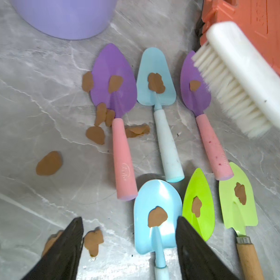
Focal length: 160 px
Are you pointing at the brown soil blob seen at (156, 83) closely enough that the miss is under 40 millimeters? Answer: no
Are you pointing at the light-blue trowel seen at (147, 194) closely enough that the miss is under 37 millimeters? Answer: no
Estimate the vertical offset, in the gripper's frame, from the end-effector axis to the white brush seen at (245, 80). Give it in mm. Answer: up: 73 millimeters
How much left-right adjustment before the fingers are lined up with the white brush seen at (245, 80)? Give it in mm. Answer: right: 79 millimeters
